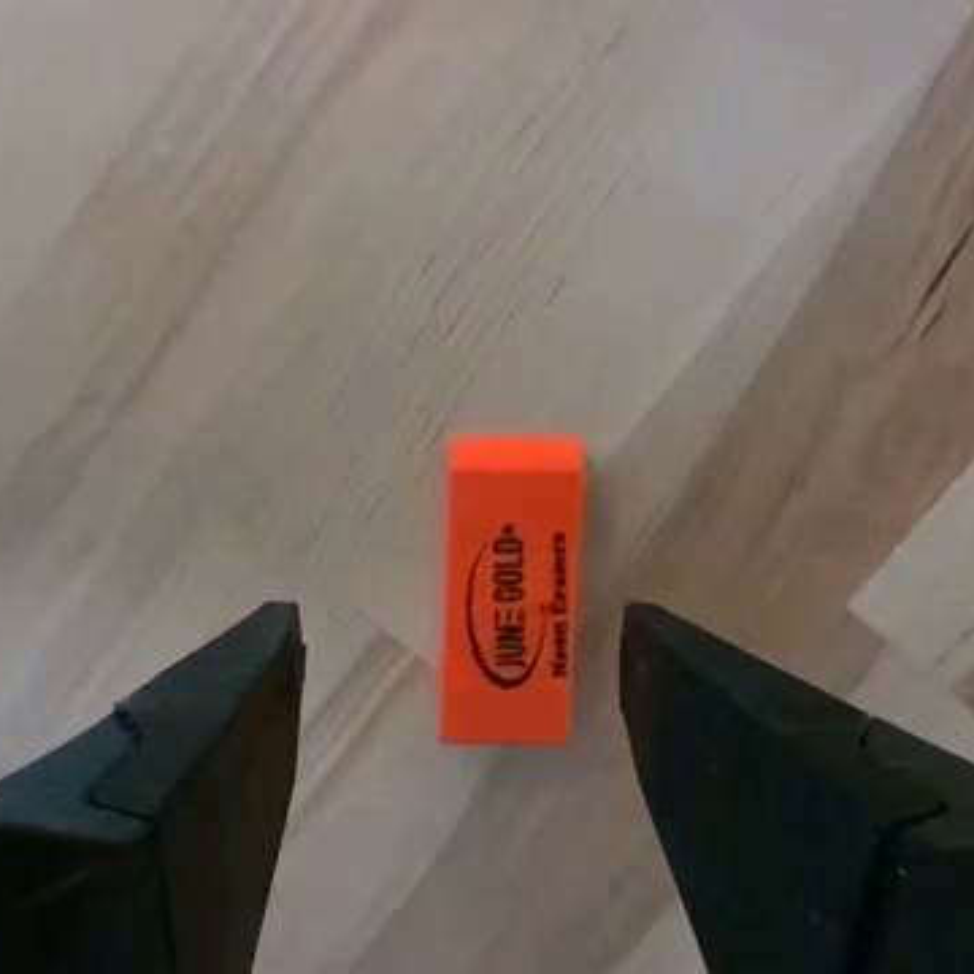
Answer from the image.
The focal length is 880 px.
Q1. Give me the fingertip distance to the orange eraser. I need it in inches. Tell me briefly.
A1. The fingertips are 0.7 inches from the orange eraser.

